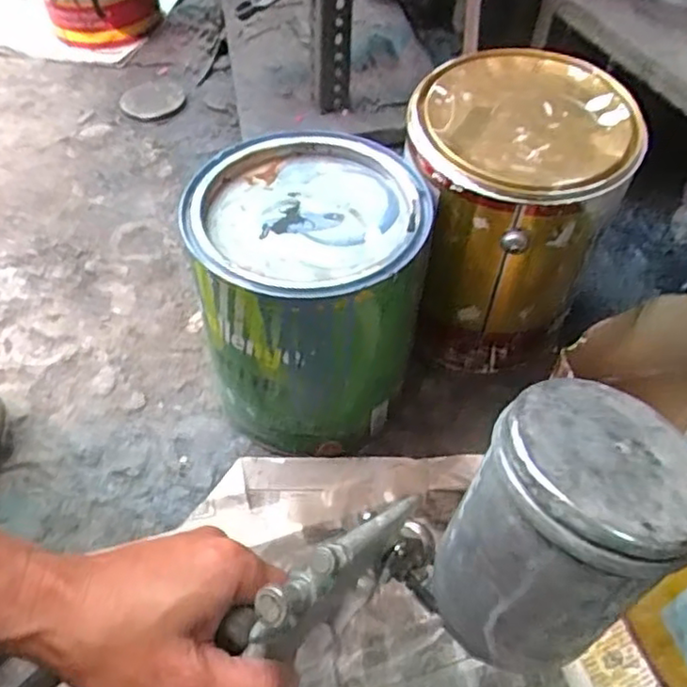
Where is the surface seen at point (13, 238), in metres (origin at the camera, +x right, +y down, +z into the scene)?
(-0.348, -0.111, 0.706)

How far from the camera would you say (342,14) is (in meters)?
0.727

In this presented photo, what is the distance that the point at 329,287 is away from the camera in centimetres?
39.9

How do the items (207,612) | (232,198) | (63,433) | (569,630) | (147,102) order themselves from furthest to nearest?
(147,102) > (63,433) > (232,198) > (207,612) > (569,630)

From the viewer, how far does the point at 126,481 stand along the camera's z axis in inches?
21.17

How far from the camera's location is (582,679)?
17.19 inches

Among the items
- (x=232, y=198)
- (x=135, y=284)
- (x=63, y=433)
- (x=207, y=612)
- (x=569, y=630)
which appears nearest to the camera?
(x=569, y=630)

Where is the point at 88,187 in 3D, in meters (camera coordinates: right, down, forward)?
(-0.291, -0.178, 0.764)

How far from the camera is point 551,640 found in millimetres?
254

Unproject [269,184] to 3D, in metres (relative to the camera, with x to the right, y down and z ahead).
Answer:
(-0.052, -0.113, 0.474)

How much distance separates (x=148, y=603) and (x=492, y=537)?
141 mm

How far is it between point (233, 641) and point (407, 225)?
274 mm

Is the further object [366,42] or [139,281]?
[366,42]

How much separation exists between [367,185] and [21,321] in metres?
0.370

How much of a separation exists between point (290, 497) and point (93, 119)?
59.1cm

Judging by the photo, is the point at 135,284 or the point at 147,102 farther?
the point at 147,102

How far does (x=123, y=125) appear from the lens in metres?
0.832

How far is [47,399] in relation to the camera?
0.582m

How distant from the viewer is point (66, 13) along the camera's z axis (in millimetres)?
921

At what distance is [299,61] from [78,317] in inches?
17.94

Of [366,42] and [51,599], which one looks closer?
[51,599]

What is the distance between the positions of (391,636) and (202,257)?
28.5 cm

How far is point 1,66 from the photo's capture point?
3.034ft
